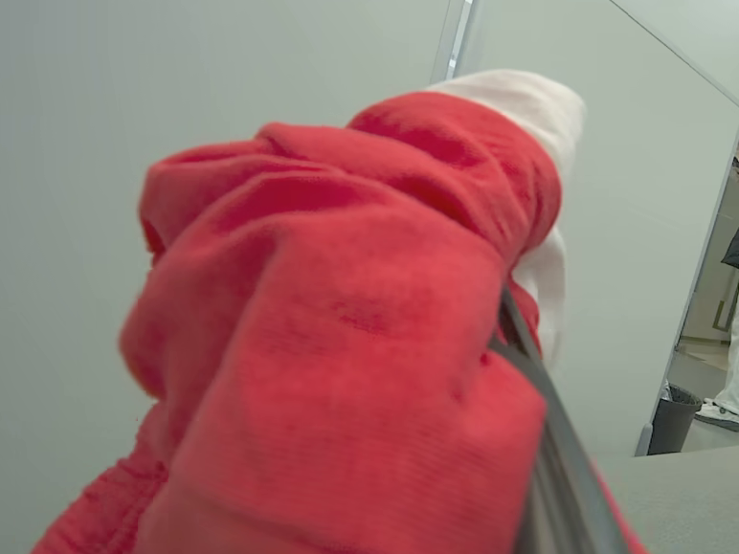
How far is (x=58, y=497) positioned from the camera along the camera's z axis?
696mm

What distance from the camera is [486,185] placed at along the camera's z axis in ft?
0.23

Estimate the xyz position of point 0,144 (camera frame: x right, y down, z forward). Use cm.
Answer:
(-41.3, -15.0, 57.4)

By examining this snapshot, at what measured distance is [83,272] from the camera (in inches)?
25.31

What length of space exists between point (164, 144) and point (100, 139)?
0.07 meters

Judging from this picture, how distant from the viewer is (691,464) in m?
0.75

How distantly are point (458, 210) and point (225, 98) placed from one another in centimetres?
66.9

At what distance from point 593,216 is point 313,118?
67.9 centimetres

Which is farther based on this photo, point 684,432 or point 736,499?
point 684,432

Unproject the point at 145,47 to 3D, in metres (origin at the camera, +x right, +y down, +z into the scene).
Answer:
(-0.273, -0.283, 0.604)

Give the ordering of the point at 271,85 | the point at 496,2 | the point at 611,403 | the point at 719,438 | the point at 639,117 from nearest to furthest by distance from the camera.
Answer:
the point at 271,85 < the point at 496,2 < the point at 639,117 < the point at 611,403 < the point at 719,438

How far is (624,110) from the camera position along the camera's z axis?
97.7 centimetres

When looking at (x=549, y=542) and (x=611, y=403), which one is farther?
(x=611, y=403)

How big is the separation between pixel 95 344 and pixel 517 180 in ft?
2.33

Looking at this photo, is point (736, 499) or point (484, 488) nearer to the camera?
point (484, 488)

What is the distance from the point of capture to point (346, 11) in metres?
0.69

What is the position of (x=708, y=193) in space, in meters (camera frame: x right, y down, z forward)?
(0.959, -0.236, 1.183)

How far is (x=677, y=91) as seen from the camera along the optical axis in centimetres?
103.6

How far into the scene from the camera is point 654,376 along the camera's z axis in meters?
1.26

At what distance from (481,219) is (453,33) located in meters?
0.82

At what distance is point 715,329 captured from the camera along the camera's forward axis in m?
3.69

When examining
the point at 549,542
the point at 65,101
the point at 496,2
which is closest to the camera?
the point at 549,542

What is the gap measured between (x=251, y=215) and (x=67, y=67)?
652 millimetres
